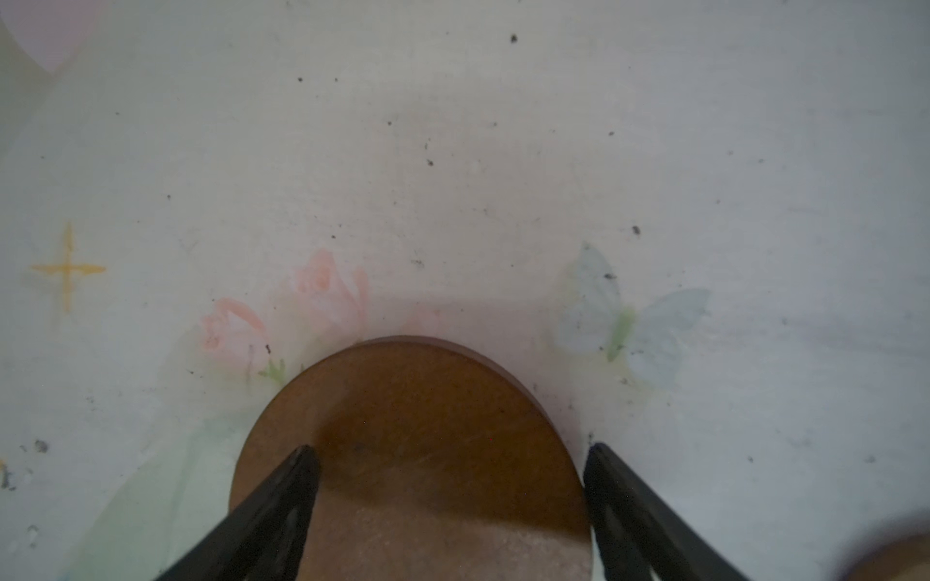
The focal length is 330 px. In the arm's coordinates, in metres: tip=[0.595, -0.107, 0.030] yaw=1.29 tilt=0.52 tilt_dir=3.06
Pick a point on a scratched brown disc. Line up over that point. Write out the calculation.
Scratched brown disc: pixel (450, 495)
Going straight down, the gripper lands at: (450, 468)
Offset right in the image: about 0.000 m
Offset up in the image: about -0.004 m
Image right, in the arm's axes = (cos(yaw), sin(yaw)) = (cos(1.29), sin(1.29)) = (0.277, 0.961)
Image up, in the arm's axes = (-sin(yaw), cos(yaw)) = (-0.961, 0.277)
Move = offset right * image right + offset up * image up = 0.000 * (0.277, 0.961) + (-0.004) * (-0.961, 0.277) = (0.004, -0.001) m
New position = tip + move = (0.595, -0.107) + (0.004, -0.001) = (0.599, -0.108) m
Distance to move = sqrt(0.004^2 + (-0.001)^2) = 0.004 m
Lined up before moving (within 0.02 m)? 0.004 < 0.02, so yes
